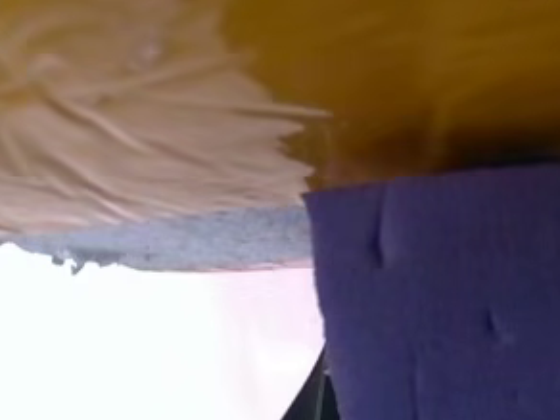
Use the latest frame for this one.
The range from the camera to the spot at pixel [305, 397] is 7.6 cm.
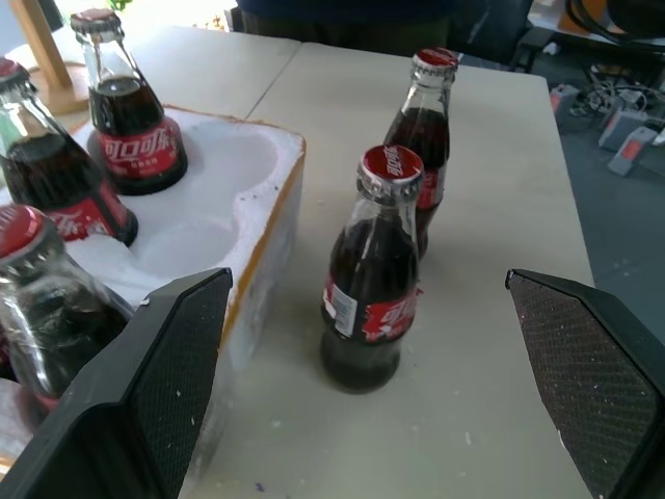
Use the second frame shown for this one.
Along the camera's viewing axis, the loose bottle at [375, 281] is 20.9 cm out.
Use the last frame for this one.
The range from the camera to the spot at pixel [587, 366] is 7.2 cm.
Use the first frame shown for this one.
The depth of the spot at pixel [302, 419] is 7.3 cm.
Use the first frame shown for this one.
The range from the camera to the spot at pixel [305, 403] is 7.5 cm.
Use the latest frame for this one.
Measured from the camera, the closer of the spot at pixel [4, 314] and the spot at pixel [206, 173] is the spot at pixel [4, 314].
